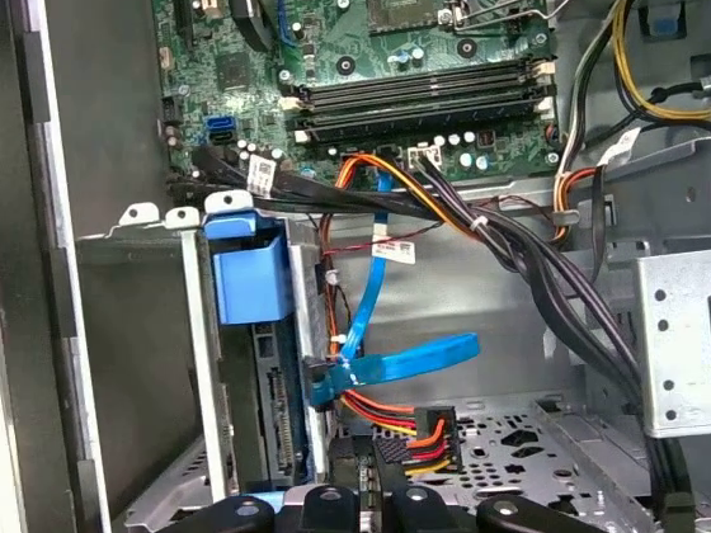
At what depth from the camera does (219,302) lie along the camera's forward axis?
0.592 feet

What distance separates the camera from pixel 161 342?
286mm

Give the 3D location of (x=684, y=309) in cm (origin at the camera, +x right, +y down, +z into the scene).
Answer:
(10.8, 1.4, 16.9)

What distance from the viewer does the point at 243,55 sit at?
0.318 metres

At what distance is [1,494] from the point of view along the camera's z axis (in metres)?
0.354

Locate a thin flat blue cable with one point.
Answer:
[418,358]

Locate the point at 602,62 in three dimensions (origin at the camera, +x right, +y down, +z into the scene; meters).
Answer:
(0.151, -0.125, 0.313)

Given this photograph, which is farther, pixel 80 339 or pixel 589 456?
pixel 589 456

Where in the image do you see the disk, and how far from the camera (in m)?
(263, 404), 0.186 m

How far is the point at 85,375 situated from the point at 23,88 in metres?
0.102

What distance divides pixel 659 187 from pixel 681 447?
108 millimetres

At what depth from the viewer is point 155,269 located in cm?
29.2

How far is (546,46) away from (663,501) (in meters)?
0.254

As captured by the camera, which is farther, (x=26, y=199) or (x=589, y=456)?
(x=589, y=456)

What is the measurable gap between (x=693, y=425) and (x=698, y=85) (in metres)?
0.237

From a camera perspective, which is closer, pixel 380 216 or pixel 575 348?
pixel 575 348

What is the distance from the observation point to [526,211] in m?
0.321

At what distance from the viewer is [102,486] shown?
0.573 ft

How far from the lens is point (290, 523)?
0.362ft
